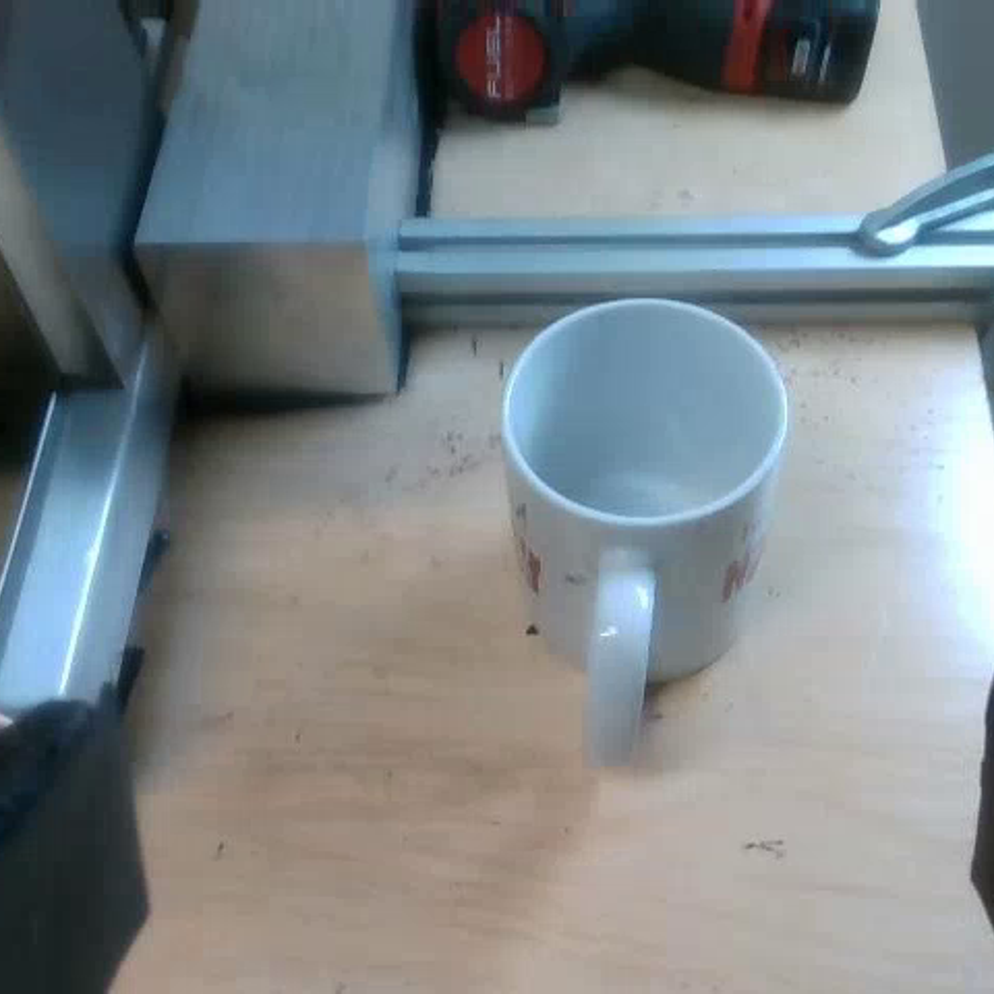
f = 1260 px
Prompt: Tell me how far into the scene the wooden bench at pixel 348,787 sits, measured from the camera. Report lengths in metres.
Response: 0.397 m.

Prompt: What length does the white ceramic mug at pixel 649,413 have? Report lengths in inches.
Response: 4.8 in.

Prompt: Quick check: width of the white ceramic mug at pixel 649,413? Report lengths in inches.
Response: 2.9 in.

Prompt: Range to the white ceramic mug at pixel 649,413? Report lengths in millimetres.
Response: 410 mm.

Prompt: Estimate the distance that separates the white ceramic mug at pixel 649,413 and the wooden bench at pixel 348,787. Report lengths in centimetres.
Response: 15.3 cm.

